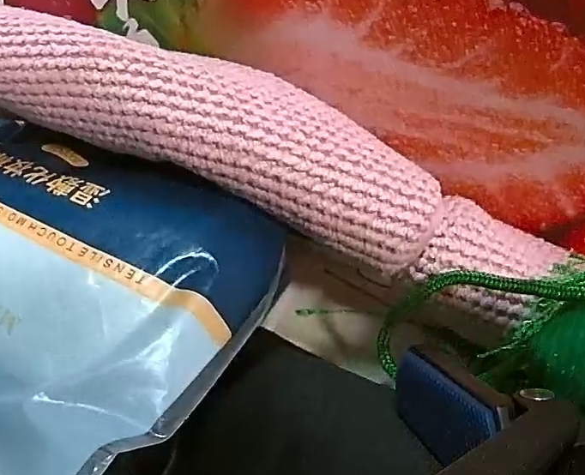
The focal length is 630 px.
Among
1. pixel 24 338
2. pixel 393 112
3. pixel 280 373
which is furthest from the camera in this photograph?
pixel 393 112

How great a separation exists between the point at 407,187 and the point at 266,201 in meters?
0.038

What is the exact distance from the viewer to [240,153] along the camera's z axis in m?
0.166

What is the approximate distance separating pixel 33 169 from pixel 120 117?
1.35 inches

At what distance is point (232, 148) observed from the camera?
166 millimetres

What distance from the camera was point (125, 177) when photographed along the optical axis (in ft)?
0.572

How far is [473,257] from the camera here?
168mm

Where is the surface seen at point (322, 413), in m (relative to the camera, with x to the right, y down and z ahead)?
(0.008, 0.045, 0.160)

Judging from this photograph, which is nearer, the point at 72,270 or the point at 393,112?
the point at 72,270

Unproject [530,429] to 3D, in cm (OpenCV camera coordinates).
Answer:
(3.4, 2.6, 8.2)

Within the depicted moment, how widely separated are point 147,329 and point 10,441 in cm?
4.1

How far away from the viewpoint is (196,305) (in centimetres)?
15.0

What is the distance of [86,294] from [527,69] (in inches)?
5.29

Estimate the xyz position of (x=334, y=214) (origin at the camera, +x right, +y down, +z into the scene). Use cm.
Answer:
(1.1, -0.6, 16.7)

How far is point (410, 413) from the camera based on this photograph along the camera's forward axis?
0.123m

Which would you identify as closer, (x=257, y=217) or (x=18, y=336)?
(x=18, y=336)

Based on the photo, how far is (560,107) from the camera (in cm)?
17.4

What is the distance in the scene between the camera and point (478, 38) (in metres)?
0.172

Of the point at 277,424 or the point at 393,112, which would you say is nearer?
the point at 277,424

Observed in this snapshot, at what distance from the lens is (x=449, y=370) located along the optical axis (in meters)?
0.114

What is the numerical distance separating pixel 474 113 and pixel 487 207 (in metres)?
0.032

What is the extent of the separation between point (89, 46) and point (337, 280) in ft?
0.340

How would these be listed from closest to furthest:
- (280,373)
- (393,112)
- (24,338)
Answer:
(24,338) → (280,373) → (393,112)
